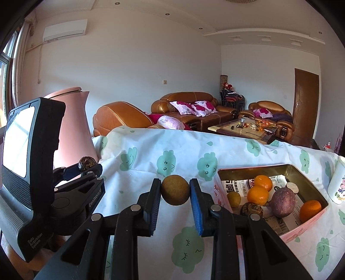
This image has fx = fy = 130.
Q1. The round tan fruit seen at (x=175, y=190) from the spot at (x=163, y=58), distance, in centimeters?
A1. 305.5 centimeters

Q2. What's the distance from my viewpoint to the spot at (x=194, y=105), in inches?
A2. 104.2 inches

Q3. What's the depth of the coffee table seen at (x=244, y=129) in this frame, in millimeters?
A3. 1623 millimeters

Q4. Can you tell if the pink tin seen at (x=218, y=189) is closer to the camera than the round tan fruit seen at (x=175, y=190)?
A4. no

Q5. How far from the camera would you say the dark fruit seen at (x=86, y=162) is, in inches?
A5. 6.6 inches

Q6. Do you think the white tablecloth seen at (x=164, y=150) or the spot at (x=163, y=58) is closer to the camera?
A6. the white tablecloth seen at (x=164, y=150)

